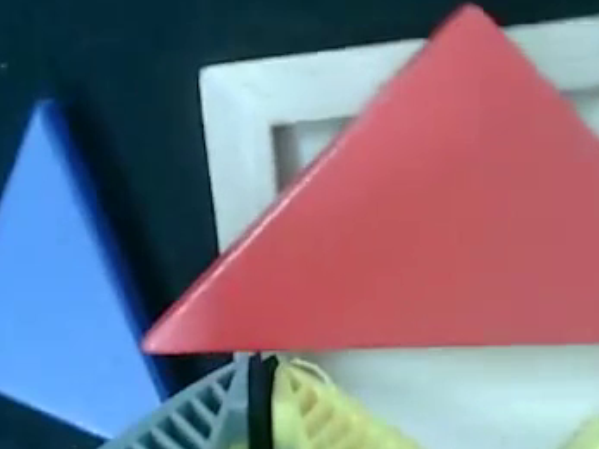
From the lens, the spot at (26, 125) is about 12.6 centimetres away.
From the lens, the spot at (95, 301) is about 12.2 centimetres away.
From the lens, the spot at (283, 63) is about 12.0 centimetres away.
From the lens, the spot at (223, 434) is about 10.7 centimetres away.
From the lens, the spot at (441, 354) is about 12.6 centimetres away.
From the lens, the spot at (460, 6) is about 11.9 centimetres away.
